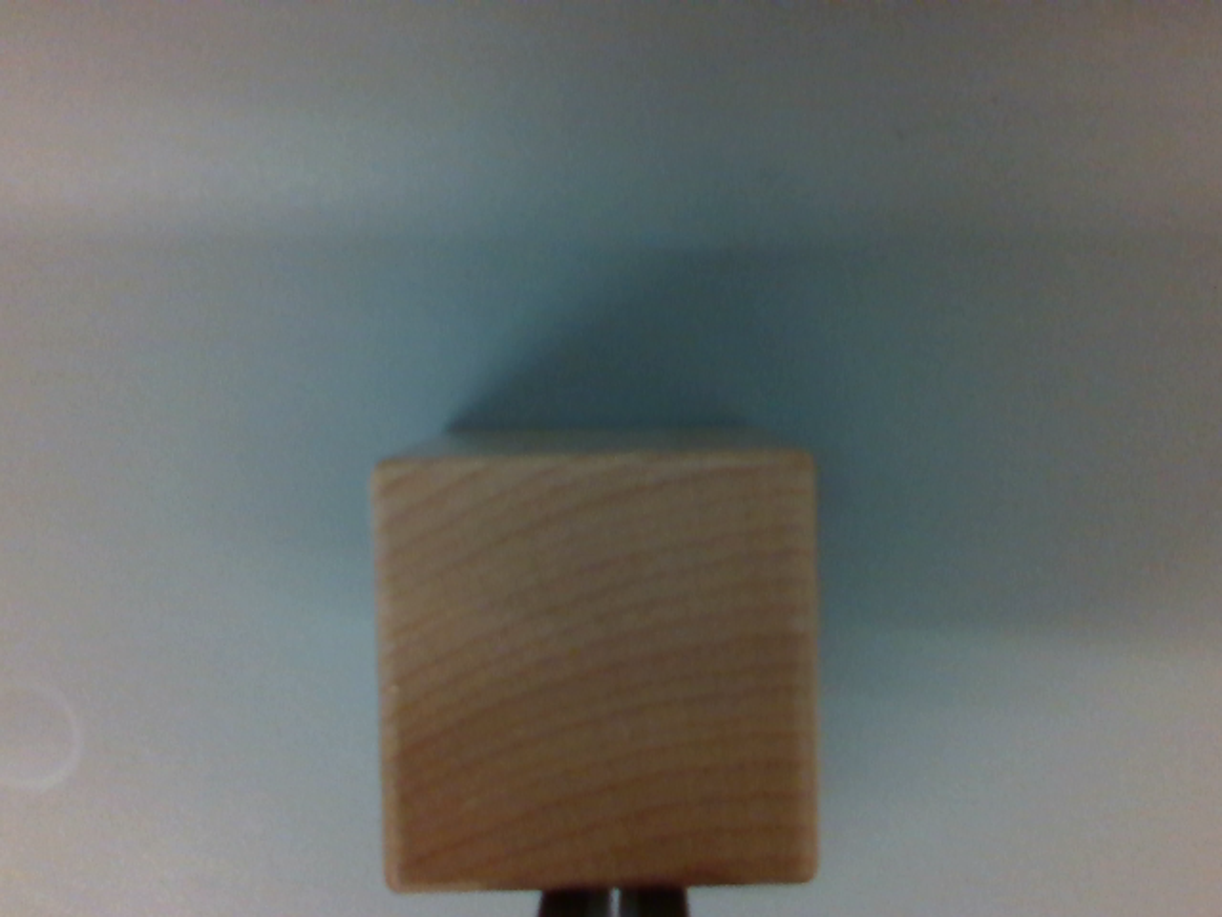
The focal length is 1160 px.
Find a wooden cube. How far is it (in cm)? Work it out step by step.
Position in the image: (596, 597)
Edge pixels: (379, 663), (814, 656)
Size in pixels = √((814 − 379)² + (663 − 656)²) = 435 px
True size ≈ 4.2 cm
Depth = focal length × true size / size in pixels = 1160 × 4.2 / 435 = 11.2 cm
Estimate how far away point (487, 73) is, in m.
0.15
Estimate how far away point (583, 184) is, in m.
0.15
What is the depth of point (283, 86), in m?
0.15
